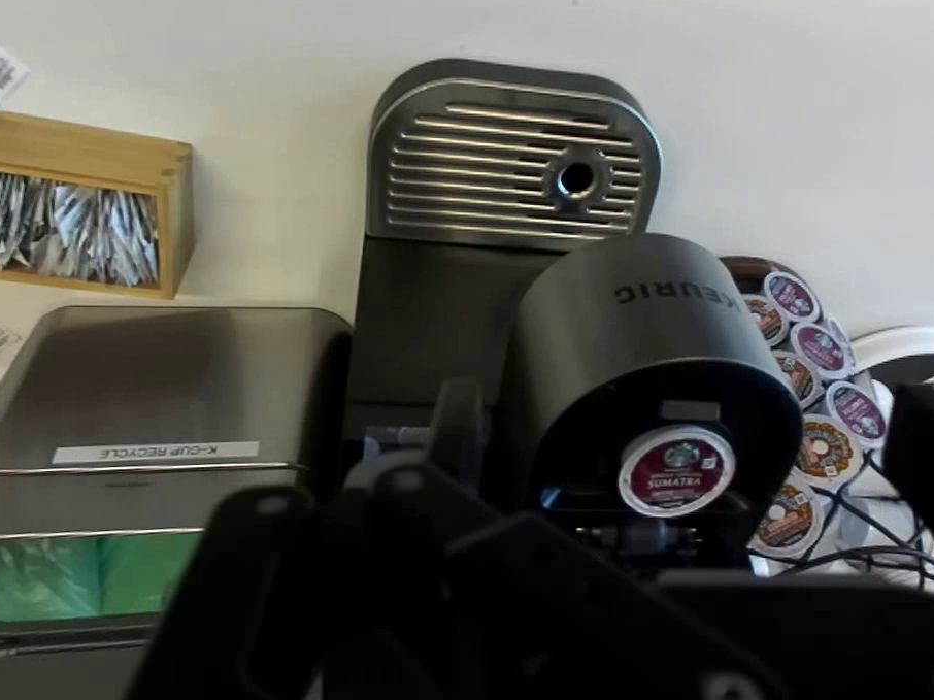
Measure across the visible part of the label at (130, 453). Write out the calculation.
Actual span ≈ 12.2 cm
Edges: (53, 456), (257, 449)
Span in the image = √((257 - 53)² + (456 - 449)²) = 204 px
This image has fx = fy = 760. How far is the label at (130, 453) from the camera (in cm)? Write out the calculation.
Distance = focal length · actual span / span in the image = 760 · 12.2 / 204 = 45.5 cm
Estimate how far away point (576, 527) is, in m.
0.35
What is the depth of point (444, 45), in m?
0.49
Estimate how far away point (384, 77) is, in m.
0.50
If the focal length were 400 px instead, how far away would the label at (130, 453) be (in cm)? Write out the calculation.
Distance = focal length · actual span / span in the image = 400 · 12.2 / 204 = 23.9 cm
